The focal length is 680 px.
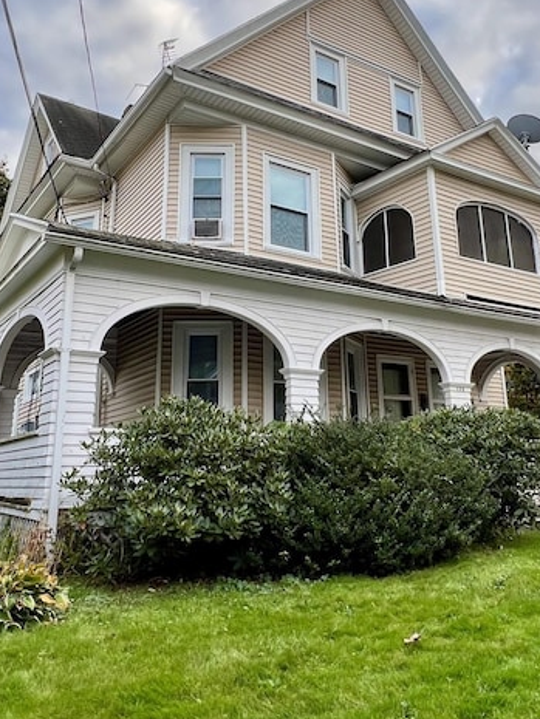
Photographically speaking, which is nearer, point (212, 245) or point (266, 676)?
point (266, 676)

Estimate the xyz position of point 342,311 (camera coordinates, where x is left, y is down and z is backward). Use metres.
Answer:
(-1.16, -0.78, -10.61)

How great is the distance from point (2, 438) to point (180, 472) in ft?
17.1

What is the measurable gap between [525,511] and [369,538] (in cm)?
301

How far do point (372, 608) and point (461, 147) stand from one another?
10479 mm

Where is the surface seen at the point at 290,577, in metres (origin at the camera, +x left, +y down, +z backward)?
(-0.22, 2.23, -7.33)

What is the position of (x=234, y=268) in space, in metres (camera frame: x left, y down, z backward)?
(0.49, -1.30, -9.39)

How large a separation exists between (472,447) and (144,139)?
8.40 meters

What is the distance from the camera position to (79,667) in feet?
15.5

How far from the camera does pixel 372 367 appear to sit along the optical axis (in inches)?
535

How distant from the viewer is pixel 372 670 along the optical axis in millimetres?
4499

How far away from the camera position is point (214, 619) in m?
5.82

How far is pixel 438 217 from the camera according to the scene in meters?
12.9

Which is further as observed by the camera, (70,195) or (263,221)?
(70,195)

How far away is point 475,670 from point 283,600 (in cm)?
234

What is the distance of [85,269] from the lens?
28.4 ft

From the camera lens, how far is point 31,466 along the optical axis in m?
9.00

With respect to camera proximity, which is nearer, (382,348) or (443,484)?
(443,484)

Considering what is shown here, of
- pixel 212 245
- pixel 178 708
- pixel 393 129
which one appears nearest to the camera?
pixel 178 708

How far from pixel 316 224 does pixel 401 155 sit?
9.22 feet

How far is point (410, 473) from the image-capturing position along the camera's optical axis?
7.76 m

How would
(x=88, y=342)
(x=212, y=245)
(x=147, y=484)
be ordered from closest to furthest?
(x=147, y=484) < (x=88, y=342) < (x=212, y=245)

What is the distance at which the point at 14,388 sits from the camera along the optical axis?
1288 centimetres
